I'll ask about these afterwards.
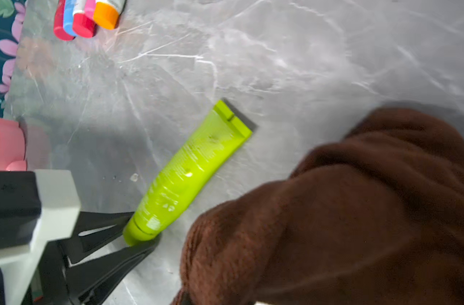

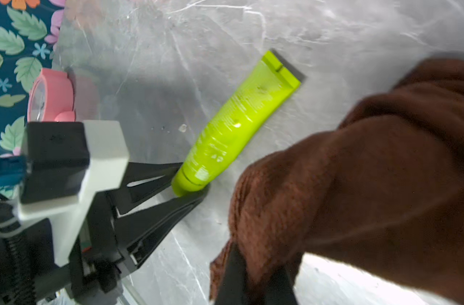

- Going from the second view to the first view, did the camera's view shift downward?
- No
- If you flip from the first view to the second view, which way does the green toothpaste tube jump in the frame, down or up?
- Up
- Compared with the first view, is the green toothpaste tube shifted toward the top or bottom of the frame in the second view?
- Top
